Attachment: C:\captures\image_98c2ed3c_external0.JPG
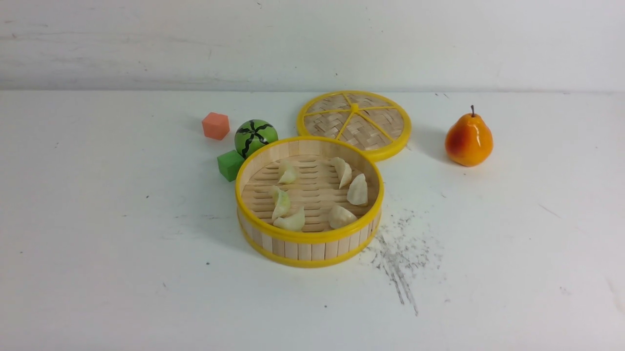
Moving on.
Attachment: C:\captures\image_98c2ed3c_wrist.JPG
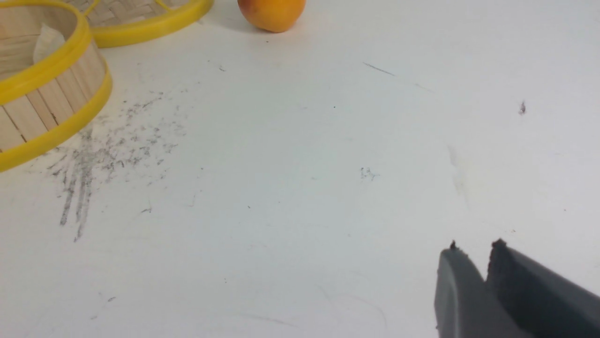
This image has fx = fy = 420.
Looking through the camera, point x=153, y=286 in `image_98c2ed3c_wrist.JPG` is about 26cm away.
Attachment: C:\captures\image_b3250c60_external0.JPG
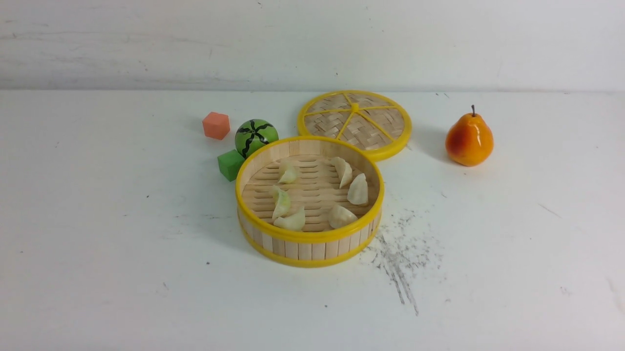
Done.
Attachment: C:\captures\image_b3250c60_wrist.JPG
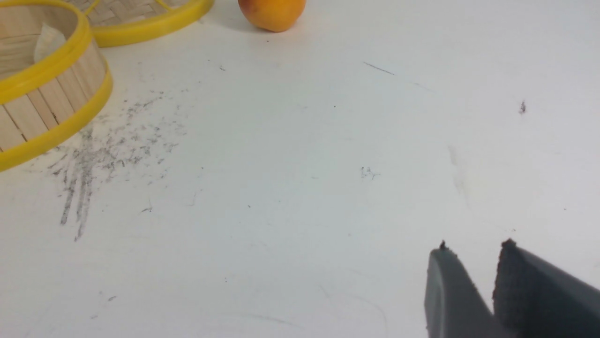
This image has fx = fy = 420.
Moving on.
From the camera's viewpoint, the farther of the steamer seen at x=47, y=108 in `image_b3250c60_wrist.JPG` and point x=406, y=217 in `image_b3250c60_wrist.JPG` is the steamer seen at x=47, y=108 in `image_b3250c60_wrist.JPG`.
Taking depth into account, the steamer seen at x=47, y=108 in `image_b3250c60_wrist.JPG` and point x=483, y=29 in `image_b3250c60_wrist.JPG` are 42cm apart.
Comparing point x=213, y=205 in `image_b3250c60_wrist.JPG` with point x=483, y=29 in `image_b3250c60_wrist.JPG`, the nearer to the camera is point x=213, y=205 in `image_b3250c60_wrist.JPG`.
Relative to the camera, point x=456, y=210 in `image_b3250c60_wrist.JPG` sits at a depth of 28cm.
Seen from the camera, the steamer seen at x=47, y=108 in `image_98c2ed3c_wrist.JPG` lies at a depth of 35cm.
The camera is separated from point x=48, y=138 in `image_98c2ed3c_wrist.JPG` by 36cm.
